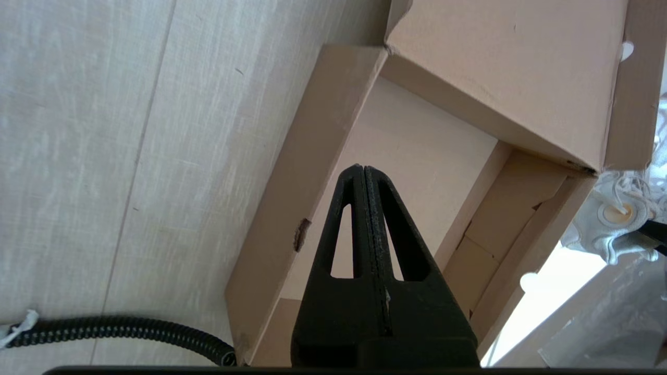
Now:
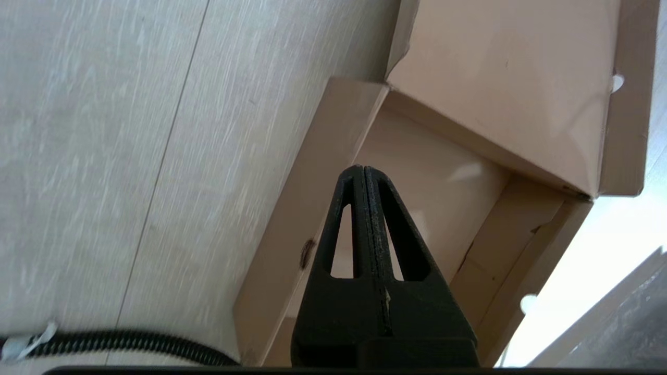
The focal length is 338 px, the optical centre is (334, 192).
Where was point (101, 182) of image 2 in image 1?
[76, 160]
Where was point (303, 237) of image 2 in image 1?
[296, 217]
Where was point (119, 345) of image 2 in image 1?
[106, 332]
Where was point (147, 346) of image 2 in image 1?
[136, 332]
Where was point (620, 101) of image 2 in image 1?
[630, 70]
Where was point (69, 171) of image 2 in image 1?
[39, 148]
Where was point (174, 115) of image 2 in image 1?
[154, 86]
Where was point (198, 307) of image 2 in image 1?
[188, 291]
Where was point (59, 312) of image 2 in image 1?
[39, 300]
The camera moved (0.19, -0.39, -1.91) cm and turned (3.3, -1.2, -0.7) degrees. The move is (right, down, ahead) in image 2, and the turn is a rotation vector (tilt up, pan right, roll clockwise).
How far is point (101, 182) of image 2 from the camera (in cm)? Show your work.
Match in image 1: (76, 160)
Lens distortion: small
With the camera's turn undone = (76, 160) rotated by (-3.3, 1.2, 0.7) degrees = (88, 177)
Shift in x = 88 - 101 = -13 px
Pixels from centre = 88 - 334 = -246 px
Depth = (focal length * move right - pixels from centre * move ahead) / shift = (338 * 0.19 - (-246) * (-1.91)) / (-13) = (64.22 - 469.86) / (-13) = -405.64 / (-13) = 31.2 cm
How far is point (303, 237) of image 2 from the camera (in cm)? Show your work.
Match in image 1: (296, 217)
Lens distortion: small
With the camera's turn undone = (296, 217) rotated by (-3.3, 1.2, 0.7) degrees = (303, 236)
Shift in y = 236 - 237 = -1 px, too small to triangulate
Depth by eye: about 28.7 cm
